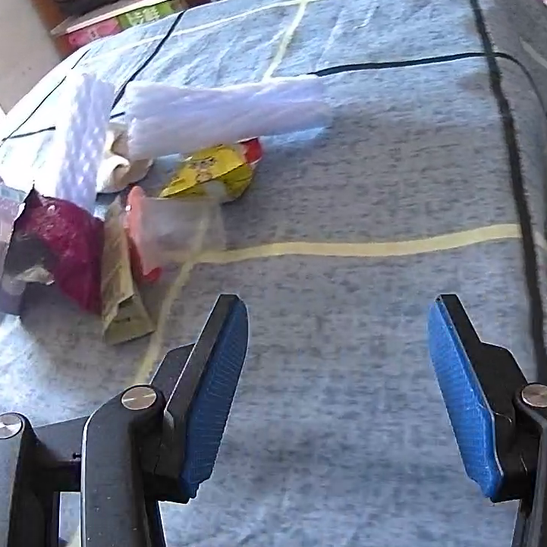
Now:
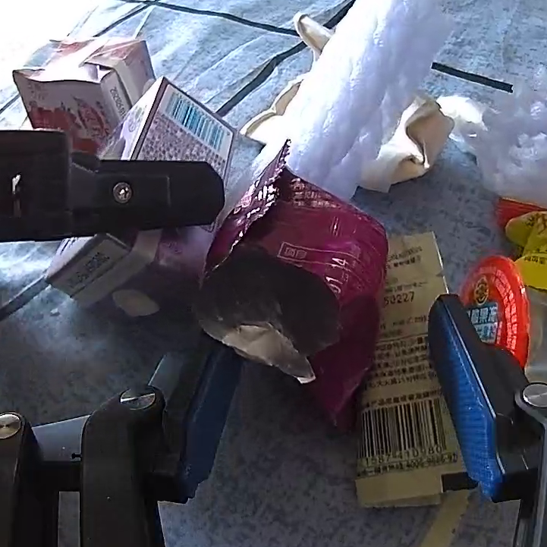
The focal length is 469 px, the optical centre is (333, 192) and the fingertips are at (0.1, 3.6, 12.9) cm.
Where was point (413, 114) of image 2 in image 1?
[111, 141]
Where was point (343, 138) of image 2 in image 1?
[71, 171]
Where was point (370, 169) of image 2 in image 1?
[101, 180]
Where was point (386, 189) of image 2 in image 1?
[116, 186]
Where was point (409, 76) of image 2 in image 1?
[93, 126]
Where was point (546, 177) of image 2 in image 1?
[147, 140]
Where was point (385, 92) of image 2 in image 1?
[84, 138]
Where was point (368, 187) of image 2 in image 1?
[104, 191]
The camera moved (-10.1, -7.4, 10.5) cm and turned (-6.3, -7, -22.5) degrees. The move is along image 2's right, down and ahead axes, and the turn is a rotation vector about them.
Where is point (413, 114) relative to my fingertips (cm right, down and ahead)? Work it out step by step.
In image 1: (111, 141)
Lens distortion: too large to triangulate
Depth ≈ 16.0 cm
Right of the camera = (x - centre x) * depth / focal length = (413 - 333) * 16.0 / 469 = 2.7 cm
Down from the camera = (y - centre y) * depth / focal length = (114 - 192) * 16.0 / 469 = -2.7 cm
Offset = (right, down, depth) - fingertips = (2.7, -2.7, 16.0) - (0.1, 3.6, 12.9) = (2.6, -6.3, 3.1) cm
Between the fingers? no
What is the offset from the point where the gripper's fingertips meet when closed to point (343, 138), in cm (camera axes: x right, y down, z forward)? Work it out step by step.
In image 1: (71, 171)
Lens distortion: too large to triangulate
Depth ≈ 14.0 cm
Right of the camera = (x - centre x) * depth / focal length = (343 - 333) * 14.0 / 469 = 0.3 cm
Down from the camera = (y - centre y) * depth / focal length = (138 - 192) * 14.0 / 469 = -1.6 cm
Offset = (right, down, depth) - fingertips = (0.3, -1.6, 14.0) - (0.1, 3.6, 12.9) = (0.2, -5.2, 1.1) cm
Between the fingers? no
